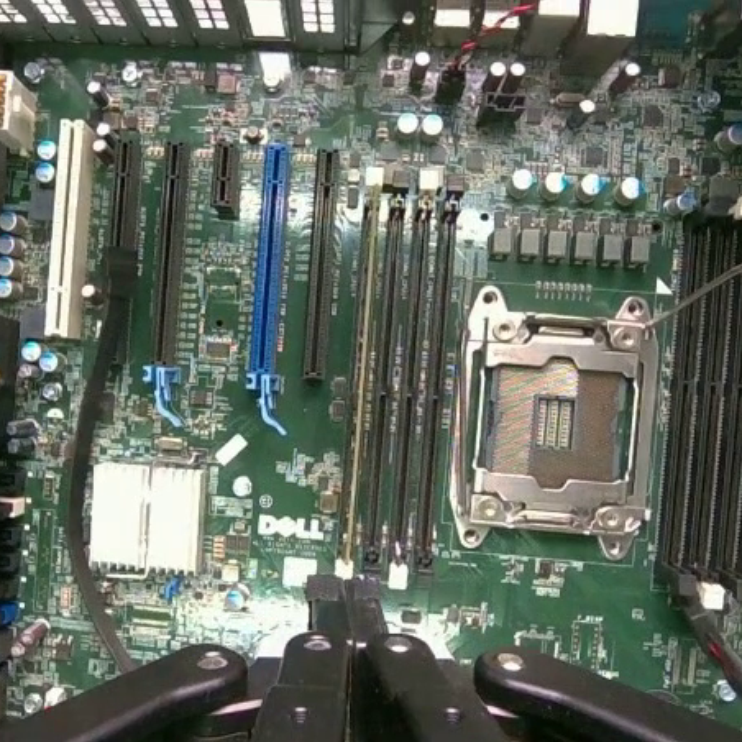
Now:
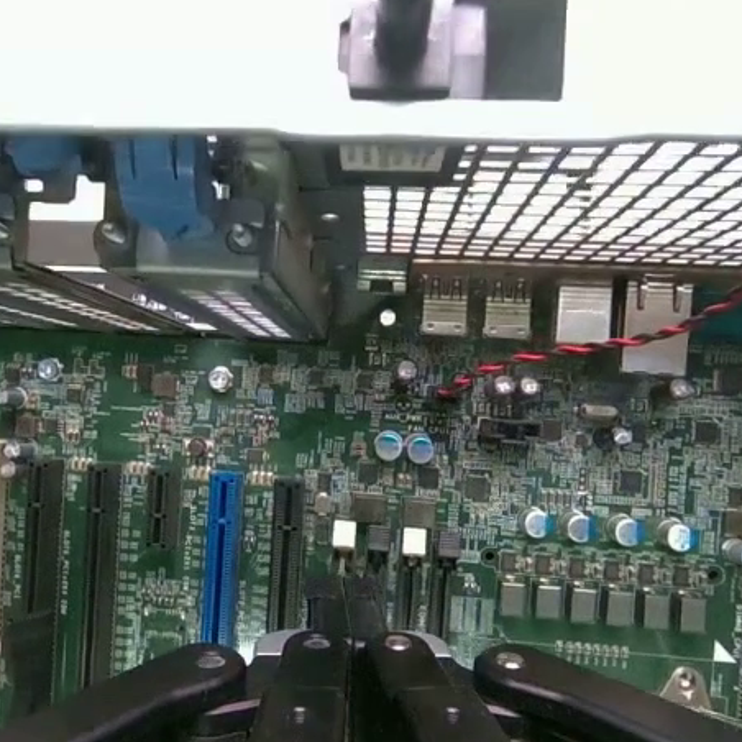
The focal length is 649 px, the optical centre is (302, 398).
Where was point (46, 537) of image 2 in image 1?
[130, 202]
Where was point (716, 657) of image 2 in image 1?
[658, 290]
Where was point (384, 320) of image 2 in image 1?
[406, 20]
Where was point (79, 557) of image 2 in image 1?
[154, 229]
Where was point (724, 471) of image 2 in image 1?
[665, 147]
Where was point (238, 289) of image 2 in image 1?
out of view
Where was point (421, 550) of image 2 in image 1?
[434, 186]
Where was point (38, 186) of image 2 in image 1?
out of view
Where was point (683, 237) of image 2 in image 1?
out of view
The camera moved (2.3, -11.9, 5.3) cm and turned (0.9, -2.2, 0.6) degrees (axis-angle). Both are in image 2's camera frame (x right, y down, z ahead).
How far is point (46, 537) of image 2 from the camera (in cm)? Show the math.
Match in image 1: (130, 202)
Lens distortion: small
Corrected for the turn = (130, 202) rotated by (-0.9, 2.2, -0.6) degrees = (155, 217)
Shift in y = 217 - 537 = -320 px
Pixels from centre = 217 - 398 = -181 px
Depth = (focal length · move down - pixels from centre · move ahead) / shift = (649 · (-11.9) - (-181) · 5.3) / (-320) = (-7723.1 - (-959.3)) / (-320) = -6763.8 / (-320) = 21.1 cm
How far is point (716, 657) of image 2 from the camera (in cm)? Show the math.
Match in image 1: (658, 290)
Lens distortion: small
Corrected for the turn = (658, 290) rotated by (-0.9, 2.2, -0.6) degrees = (689, 294)
Shift in y = 294 - 657 = -363 px
Pixels from centre = 294 - 398 = -104 px
Depth = (focal length · move down - pixels from centre · move ahead) / shift = (649 · (-11.9) - (-104) · 5.3) / (-363) = (-7723.1 - (-551.2)) / (-363) = -7171.9 / (-363) = 19.8 cm
